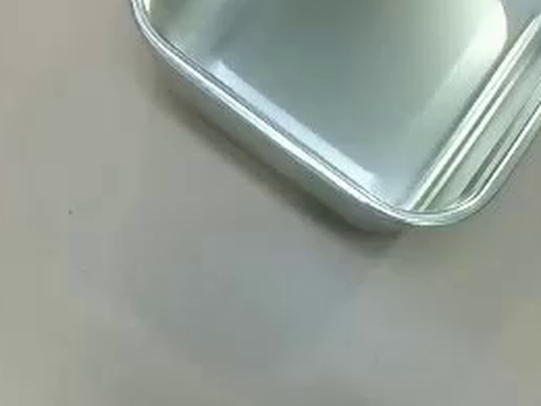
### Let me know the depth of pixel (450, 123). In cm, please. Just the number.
27.1

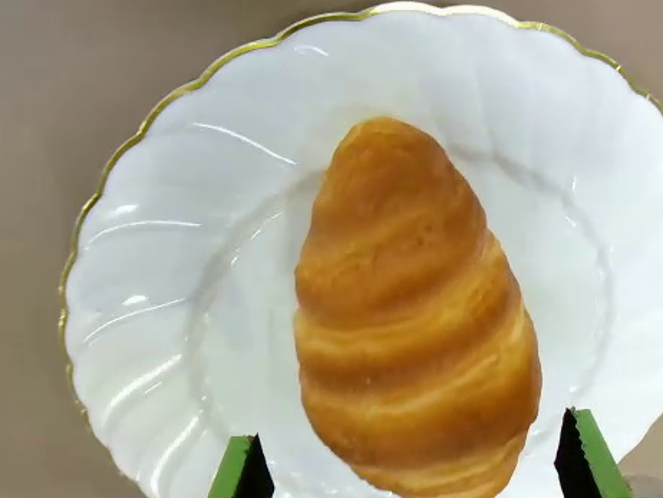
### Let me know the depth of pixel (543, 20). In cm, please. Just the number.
12.7

